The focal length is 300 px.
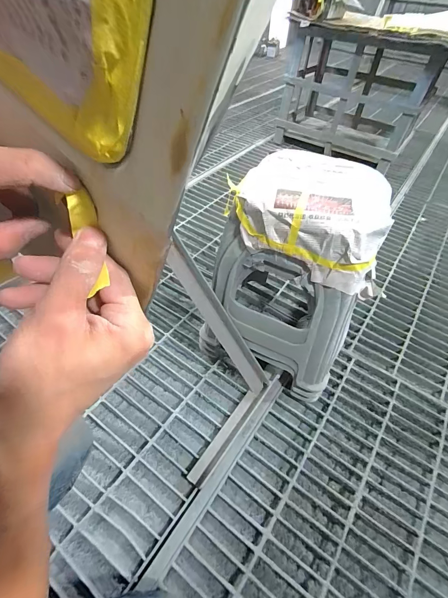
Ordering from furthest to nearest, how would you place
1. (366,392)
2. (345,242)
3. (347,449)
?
(366,392)
(347,449)
(345,242)

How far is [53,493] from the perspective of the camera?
0.463m

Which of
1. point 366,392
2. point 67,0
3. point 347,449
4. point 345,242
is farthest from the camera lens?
point 366,392

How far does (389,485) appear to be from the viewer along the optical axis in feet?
2.414

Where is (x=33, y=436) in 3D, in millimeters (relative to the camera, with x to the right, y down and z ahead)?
(-99, 72, 158)

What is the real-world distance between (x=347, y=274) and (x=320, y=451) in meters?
0.499

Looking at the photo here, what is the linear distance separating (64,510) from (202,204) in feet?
4.233

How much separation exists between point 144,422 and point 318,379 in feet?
1.577

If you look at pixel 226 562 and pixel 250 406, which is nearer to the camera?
pixel 226 562

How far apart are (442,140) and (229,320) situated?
2486mm

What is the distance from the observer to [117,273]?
187mm

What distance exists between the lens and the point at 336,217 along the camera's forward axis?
1.739ft

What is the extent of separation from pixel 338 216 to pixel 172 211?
0.471 meters

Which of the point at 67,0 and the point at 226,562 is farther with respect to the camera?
the point at 226,562

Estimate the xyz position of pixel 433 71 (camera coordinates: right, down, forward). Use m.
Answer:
(1.032, -1.119, 1.496)

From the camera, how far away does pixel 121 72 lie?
0.328 feet

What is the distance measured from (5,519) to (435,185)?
7.338 feet

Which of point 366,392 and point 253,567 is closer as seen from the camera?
point 253,567

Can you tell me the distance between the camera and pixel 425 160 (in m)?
2.002

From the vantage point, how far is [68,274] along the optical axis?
0.162 meters

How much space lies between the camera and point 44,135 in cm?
14.8

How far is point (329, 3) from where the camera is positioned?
162.1 centimetres

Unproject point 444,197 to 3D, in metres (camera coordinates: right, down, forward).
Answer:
(1.209, -0.557, 1.661)
